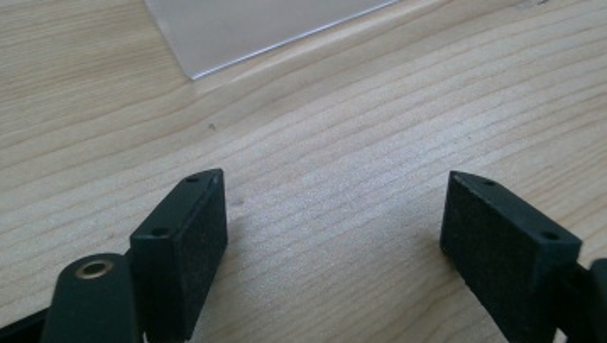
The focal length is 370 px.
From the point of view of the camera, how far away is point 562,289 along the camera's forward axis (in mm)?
76

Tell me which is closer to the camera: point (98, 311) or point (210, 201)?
point (98, 311)

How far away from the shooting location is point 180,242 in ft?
0.236

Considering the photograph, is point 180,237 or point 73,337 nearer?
point 73,337

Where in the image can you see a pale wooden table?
(347,132)

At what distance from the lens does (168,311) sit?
7.4 cm

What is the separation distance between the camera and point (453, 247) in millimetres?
121

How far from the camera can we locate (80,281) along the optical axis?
64 millimetres

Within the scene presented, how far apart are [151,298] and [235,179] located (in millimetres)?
83

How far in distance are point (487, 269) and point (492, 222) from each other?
13 millimetres

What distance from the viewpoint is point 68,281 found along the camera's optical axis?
0.064m

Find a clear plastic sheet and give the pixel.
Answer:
[279, 12]

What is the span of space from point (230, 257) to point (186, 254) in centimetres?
6.4

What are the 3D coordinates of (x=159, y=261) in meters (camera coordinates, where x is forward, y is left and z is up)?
(0.071, 0.028, -0.017)

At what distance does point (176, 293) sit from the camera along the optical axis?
0.073m

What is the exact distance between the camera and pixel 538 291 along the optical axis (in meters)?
0.078

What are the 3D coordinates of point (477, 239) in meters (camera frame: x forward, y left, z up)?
(0.099, -0.047, -0.018)

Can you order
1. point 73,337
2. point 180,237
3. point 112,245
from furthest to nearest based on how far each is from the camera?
point 112,245 > point 180,237 > point 73,337

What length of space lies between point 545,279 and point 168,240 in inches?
3.07
